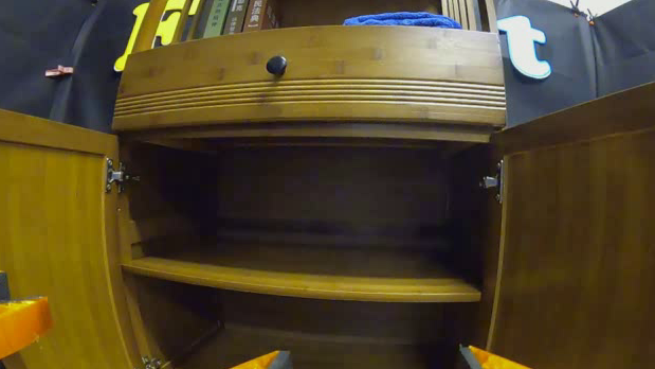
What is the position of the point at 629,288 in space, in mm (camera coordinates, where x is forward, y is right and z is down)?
(143, 190, 74)

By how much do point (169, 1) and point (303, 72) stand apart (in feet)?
3.009

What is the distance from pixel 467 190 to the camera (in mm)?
524

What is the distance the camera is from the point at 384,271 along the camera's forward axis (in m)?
0.499

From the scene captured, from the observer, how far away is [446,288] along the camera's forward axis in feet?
1.335

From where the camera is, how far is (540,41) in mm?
933

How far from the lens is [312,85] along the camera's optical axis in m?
0.404

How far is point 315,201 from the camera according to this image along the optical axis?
0.778 metres

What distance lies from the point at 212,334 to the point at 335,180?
0.528 meters

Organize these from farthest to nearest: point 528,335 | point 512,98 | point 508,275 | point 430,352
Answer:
point 512,98 → point 430,352 → point 508,275 → point 528,335

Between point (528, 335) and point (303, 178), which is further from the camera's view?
point (303, 178)

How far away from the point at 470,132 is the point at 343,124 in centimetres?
15.7

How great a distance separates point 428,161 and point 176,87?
1.844ft

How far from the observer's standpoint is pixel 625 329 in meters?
0.136

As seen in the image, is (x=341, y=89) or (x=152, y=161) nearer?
(x=341, y=89)

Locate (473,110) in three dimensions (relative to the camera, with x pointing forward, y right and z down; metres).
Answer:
(0.376, 0.174, -0.104)

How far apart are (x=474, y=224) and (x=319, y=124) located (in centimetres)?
27.1

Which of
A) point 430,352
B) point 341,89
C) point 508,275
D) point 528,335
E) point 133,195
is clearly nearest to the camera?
point 528,335

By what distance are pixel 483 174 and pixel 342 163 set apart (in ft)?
1.321

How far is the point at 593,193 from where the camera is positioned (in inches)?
7.66

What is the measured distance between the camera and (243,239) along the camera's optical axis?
0.791 m

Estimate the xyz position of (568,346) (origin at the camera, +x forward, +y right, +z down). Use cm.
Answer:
(19.5, 19.3, 14.9)

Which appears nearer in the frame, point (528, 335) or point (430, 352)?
point (528, 335)
